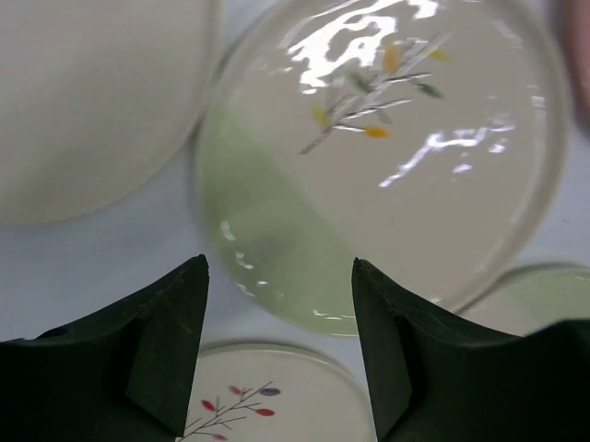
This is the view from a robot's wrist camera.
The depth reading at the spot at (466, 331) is 0.071 m.
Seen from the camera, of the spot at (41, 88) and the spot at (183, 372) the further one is the spot at (41, 88).
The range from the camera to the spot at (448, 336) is 0.067 m.
